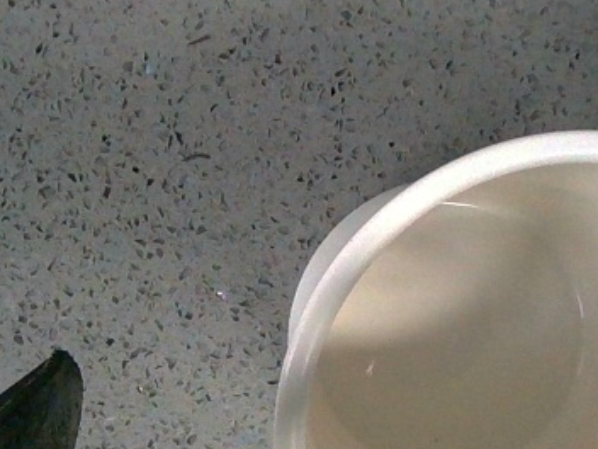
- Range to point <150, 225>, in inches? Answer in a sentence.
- From the lens, point <150, 225> is about 7.1 inches away.
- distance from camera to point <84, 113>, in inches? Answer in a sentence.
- Measured from the camera, point <84, 113> is 7.0 inches away.
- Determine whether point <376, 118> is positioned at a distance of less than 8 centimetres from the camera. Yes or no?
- no
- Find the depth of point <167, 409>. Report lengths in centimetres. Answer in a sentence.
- Point <167, 409> has a depth from the camera of 18.2 centimetres.
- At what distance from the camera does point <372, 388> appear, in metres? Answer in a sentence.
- Point <372, 388> sits 0.182 metres from the camera.
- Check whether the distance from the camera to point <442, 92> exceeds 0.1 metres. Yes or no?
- yes
